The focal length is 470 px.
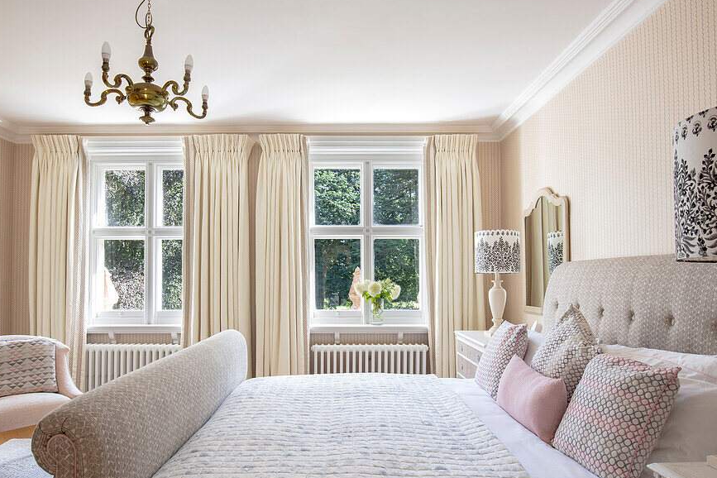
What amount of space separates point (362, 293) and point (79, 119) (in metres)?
2.90

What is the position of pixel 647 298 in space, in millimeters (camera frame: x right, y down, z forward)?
(1193, 248, 2005)

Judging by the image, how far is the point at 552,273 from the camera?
3195 millimetres

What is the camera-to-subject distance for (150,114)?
2297mm

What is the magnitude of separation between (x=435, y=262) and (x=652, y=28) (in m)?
2.36

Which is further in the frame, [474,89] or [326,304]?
[326,304]

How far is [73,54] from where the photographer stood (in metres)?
2.88

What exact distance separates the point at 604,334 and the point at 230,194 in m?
3.12

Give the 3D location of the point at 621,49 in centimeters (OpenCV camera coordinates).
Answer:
(137, -99, 260)

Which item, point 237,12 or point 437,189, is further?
point 437,189

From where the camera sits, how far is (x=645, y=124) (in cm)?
235

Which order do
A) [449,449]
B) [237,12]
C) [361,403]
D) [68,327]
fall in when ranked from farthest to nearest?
[68,327], [237,12], [361,403], [449,449]

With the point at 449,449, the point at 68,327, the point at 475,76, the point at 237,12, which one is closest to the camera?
the point at 449,449

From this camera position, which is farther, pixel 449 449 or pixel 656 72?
pixel 656 72

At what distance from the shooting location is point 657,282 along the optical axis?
1.97 meters

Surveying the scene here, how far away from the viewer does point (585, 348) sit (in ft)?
5.81

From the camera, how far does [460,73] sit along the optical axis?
10.7ft

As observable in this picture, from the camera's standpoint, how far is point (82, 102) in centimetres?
369

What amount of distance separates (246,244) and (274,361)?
1064 mm

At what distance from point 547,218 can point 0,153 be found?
465 cm

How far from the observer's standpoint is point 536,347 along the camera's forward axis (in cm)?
223

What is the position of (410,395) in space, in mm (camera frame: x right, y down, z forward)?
(242, 733, 2187)

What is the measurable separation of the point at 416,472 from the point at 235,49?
8.30ft
